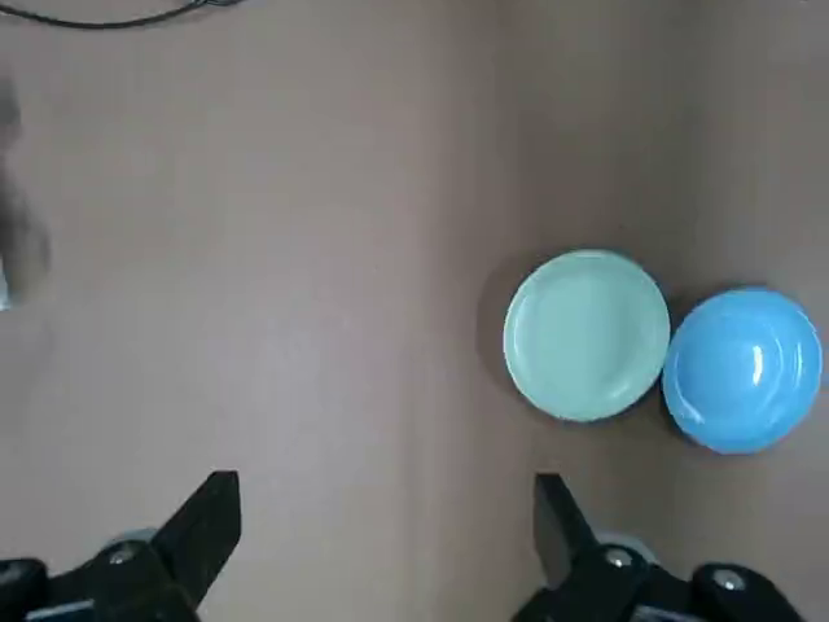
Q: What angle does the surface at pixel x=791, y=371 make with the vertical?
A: 72°
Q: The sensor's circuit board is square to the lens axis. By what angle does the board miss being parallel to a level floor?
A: 6°
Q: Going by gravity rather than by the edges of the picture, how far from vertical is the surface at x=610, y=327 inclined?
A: 88°
